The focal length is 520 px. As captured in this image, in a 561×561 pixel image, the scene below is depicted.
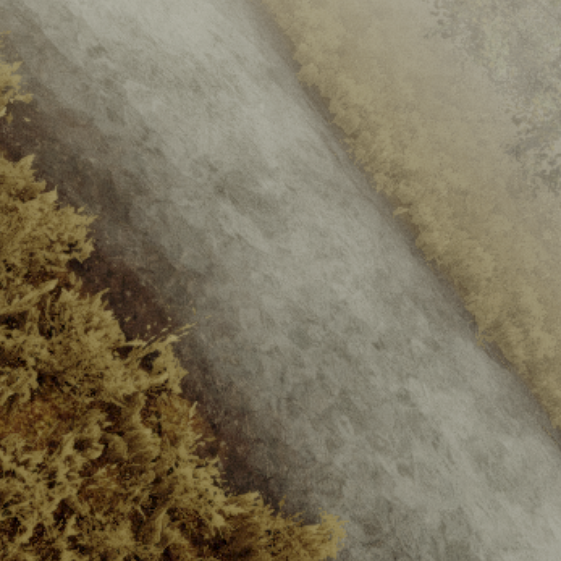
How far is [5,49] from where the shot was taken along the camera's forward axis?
4.57 metres

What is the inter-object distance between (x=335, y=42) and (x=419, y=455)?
303 inches

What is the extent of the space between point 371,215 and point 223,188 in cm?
331

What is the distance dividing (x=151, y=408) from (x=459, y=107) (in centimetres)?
1555

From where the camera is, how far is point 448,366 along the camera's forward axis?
7970 millimetres

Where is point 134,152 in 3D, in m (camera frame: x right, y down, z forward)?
(-1.55, -1.38, 5.26)

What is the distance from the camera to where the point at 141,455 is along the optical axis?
364 cm

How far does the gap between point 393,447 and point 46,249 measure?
14.1ft

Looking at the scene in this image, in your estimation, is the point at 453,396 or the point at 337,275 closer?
the point at 337,275

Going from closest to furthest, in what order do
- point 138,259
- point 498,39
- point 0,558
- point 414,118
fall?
point 0,558 < point 138,259 < point 414,118 < point 498,39

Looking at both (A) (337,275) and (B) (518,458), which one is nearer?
(A) (337,275)

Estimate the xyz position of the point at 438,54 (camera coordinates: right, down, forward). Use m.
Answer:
(5.33, -7.73, 17.09)

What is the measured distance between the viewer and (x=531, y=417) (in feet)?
29.6

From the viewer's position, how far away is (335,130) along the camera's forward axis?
30.5ft

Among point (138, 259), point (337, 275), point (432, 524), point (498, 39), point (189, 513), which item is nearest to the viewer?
point (189, 513)

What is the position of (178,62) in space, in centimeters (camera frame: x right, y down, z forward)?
(-143, -308, 680)

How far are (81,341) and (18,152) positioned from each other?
1.96m

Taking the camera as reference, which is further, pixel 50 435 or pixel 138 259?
pixel 138 259

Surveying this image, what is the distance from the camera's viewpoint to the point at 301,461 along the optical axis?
4.98m

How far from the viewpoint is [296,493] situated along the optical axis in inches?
188

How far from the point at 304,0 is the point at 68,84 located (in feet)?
24.3

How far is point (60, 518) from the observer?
3257 mm

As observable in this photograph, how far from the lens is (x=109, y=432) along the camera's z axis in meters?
3.68
